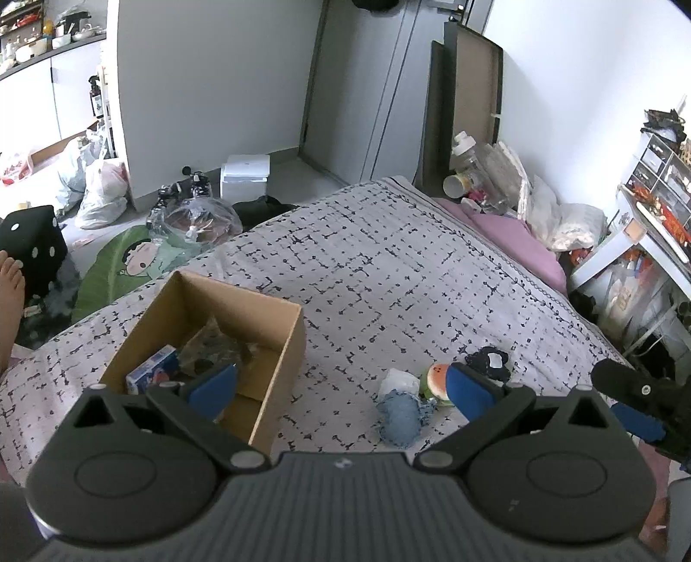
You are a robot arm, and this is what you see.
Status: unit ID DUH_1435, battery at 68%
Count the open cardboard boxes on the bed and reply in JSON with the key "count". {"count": 1}
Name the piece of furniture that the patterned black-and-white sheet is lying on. the bed
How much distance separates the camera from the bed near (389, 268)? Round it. Roughly 50 centimetres
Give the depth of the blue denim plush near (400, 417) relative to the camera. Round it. Roughly 31 centimetres
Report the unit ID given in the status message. DUH_1435
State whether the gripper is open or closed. The gripper is open.
